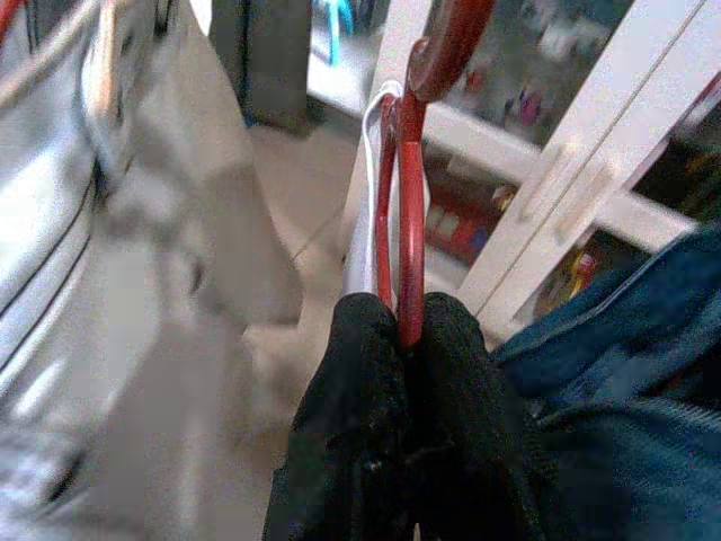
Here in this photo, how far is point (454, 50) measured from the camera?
66mm

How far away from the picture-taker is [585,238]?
74.6 centimetres

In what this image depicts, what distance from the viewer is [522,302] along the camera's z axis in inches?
33.25

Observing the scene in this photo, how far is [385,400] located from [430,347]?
0.62 inches

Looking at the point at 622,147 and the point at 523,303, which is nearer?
the point at 622,147

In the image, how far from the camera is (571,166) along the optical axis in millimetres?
653

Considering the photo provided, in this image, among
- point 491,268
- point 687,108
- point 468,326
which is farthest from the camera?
point 491,268

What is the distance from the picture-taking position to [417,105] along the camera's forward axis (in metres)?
0.083

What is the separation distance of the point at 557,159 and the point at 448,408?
667 millimetres

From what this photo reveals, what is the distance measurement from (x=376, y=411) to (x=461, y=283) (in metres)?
0.859

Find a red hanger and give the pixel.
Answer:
[409, 213]

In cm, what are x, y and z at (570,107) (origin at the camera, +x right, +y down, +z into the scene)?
(28.4, -21.3, 61.5)

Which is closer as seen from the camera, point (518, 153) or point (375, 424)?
point (375, 424)

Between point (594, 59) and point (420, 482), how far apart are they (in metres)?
0.666

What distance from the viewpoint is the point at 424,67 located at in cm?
7.3

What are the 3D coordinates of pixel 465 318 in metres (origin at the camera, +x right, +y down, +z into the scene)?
(0.020, 0.010, 0.086)

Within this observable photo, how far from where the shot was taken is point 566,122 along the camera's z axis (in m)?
0.630

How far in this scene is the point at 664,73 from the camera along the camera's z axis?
1.764 ft
